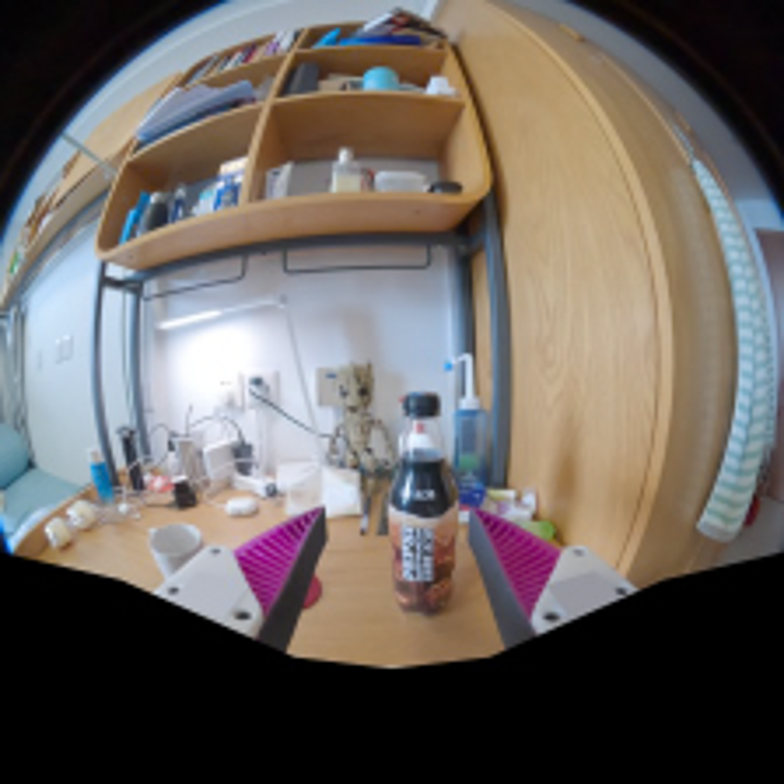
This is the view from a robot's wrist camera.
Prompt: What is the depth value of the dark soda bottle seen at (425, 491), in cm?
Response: Around 24.5 centimetres.

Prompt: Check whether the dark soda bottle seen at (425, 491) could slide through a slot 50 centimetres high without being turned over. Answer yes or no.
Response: yes

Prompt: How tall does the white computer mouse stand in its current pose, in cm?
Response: I'd say 2.1 centimetres.

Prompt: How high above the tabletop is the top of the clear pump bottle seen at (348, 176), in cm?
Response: Its top is 63.7 centimetres up.

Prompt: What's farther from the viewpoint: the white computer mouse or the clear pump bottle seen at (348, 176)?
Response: The white computer mouse is the farther one.

